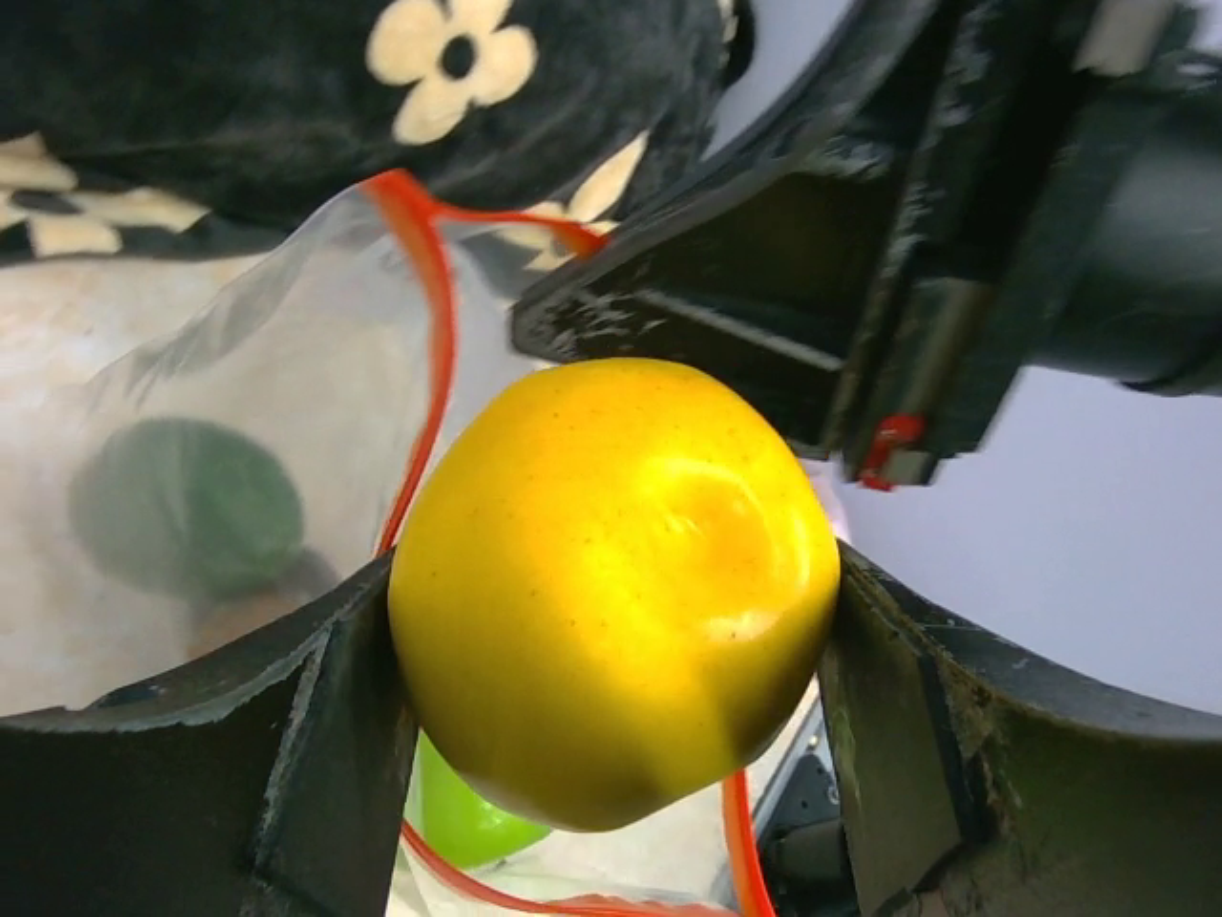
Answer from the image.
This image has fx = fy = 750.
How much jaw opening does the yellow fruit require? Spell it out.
Seven centimetres.
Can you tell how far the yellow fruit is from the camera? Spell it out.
Ten centimetres.
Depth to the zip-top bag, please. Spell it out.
Forty-one centimetres.
